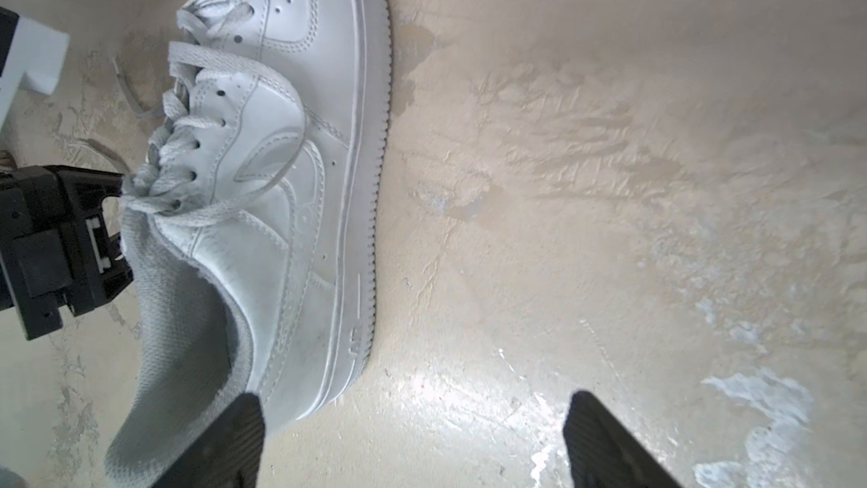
Q1. My camera shows the shoe located at 291,144; should I move up or down in this frame to point straight at it?
A1. Up

Q2. How far does the arm still need to advance before the fingertips are even with the shoe located at 291,144 (cm)? No need to be exact.
A2. 11 cm

Q3. Quick one: lateral offset from the jaws to the shoe located at 291,144 (cm)? No need to be exact.
A3. 5 cm to the left

